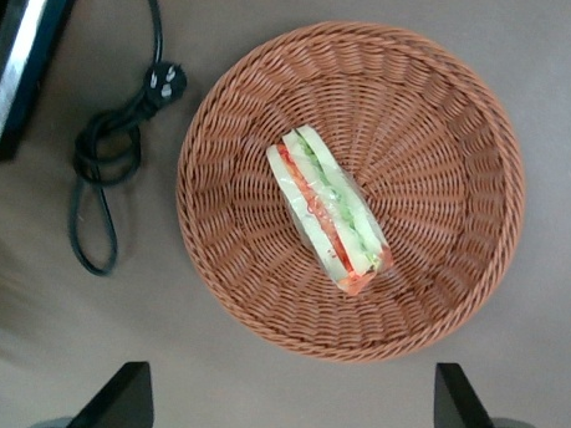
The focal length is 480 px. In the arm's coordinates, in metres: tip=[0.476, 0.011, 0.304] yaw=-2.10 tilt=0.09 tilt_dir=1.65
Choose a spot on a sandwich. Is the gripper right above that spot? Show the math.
Sandwich: pixel (330, 210)
Where the gripper would land: (335, 227)
Offset right in the image: about -0.005 m
Offset up in the image: about 0.010 m
Image right, in the arm's axes = (cos(yaw), sin(yaw)) = (cos(-2.10), sin(-2.10)) = (-0.505, -0.863)
Image up, in the arm's axes = (-sin(yaw), cos(yaw)) = (0.863, -0.505)
Move = offset right * image right + offset up * image up = -0.005 * (-0.505, -0.863) + 0.010 * (0.863, -0.505) = (0.011, -0.001) m
Goal = tip + move = (0.476, 0.011) + (0.011, -0.001) = (0.487, 0.010) m
Length of the move = sqrt(0.011^2 + (-0.001)^2) = 0.011 m
Lined up (within 0.02 m)? 0.011 < 0.02, so yes
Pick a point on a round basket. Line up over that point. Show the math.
Round basket: pixel (454, 134)
Where the gripper would land: (335, 227)
Offset right in the image: about 0.100 m
Offset up in the image: about 0.062 m
Image right, in the arm's axes = (cos(yaw), sin(yaw)) = (cos(-2.10), sin(-2.10)) = (-0.505, -0.863)
Image up, in the arm's axes = (-sin(yaw), cos(yaw)) = (0.863, -0.505)
Move = offset right * image right + offset up * image up = 0.100 * (-0.505, -0.863) + 0.062 * (0.863, -0.505) = (0.003, -0.118) m
Goal = tip + move = (0.476, 0.011) + (0.003, -0.118) = (0.479, -0.107) m
Length of the move = sqrt(0.003^2 + (-0.118)^2) = 0.118 m
Lined up before moving (within 0.02 m)? 0.118 >= 0.02, so no
